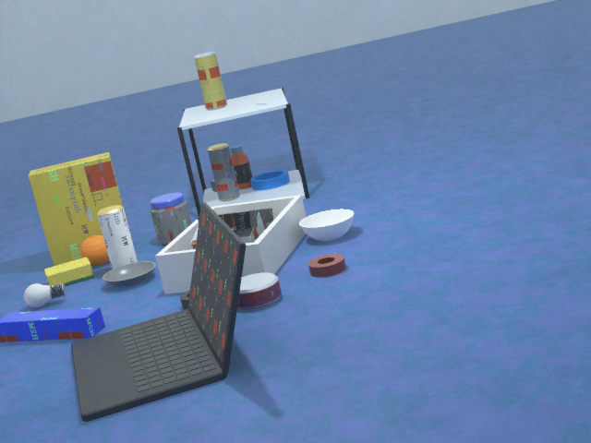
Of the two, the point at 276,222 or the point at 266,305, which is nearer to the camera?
the point at 266,305

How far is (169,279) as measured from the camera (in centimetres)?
172.3

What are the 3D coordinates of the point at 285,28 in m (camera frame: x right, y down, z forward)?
(-0.054, -1.076, 5.268)

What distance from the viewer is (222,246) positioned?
1.39 meters

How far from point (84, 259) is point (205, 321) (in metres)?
0.59

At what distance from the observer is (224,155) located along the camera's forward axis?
7.455ft

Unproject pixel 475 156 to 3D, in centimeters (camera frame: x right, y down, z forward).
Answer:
(42.8, -15.5, 225.6)

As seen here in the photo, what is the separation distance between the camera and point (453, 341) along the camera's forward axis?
1.28 metres

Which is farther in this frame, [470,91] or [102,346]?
[470,91]

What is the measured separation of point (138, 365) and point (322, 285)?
1.189ft

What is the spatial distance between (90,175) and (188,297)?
0.51 meters

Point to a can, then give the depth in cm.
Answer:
(223, 172), 227.9 cm

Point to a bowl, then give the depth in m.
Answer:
[327, 219], 1.905 m

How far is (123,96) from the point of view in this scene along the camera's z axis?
5217 millimetres

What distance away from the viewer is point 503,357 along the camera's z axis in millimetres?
1206

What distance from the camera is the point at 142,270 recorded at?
1.88 m

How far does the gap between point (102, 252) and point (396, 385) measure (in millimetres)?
961

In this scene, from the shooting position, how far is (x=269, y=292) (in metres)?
1.56

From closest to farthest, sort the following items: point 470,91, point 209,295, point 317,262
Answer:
point 209,295 → point 317,262 → point 470,91
